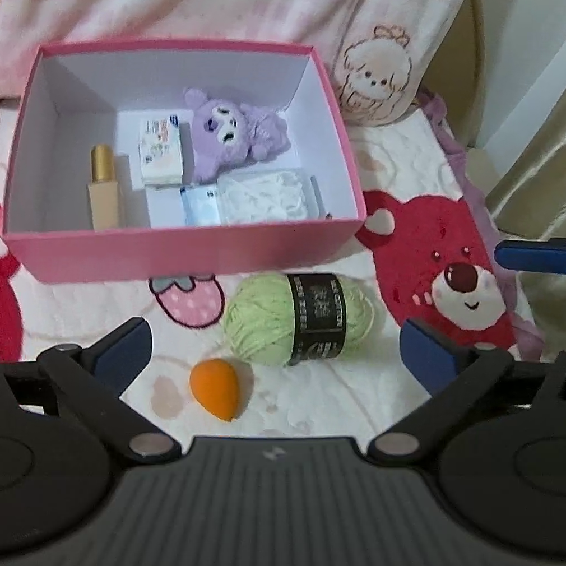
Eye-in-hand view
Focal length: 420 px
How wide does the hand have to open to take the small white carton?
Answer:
~4.5 centimeters
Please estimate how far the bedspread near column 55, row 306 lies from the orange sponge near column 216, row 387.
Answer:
~16.1 centimeters
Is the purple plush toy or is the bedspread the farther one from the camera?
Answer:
The purple plush toy
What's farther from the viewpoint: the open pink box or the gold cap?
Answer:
The gold cap
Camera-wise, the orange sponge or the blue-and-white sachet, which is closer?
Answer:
The orange sponge
